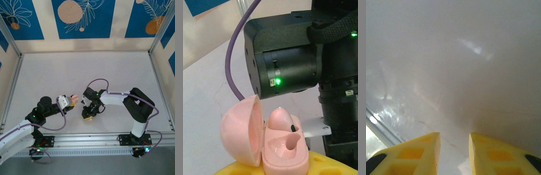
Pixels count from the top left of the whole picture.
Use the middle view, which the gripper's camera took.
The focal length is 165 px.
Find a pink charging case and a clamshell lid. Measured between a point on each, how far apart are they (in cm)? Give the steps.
Pink charging case: pixel (285, 161), depth ≈ 6.6 cm
Clamshell lid: pixel (240, 129), depth ≈ 6.2 cm
Difference across the image ≈ 2.2 cm
Depth difference = 6.6 - 6.2 = 0.4 cm
Straight-line distance = √(difference across the image² + depth difference²) = √(2.2² + 0.4²) = 2.2 cm
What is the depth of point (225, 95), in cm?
42.9
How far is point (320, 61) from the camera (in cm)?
14.4
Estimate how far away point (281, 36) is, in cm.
12.6
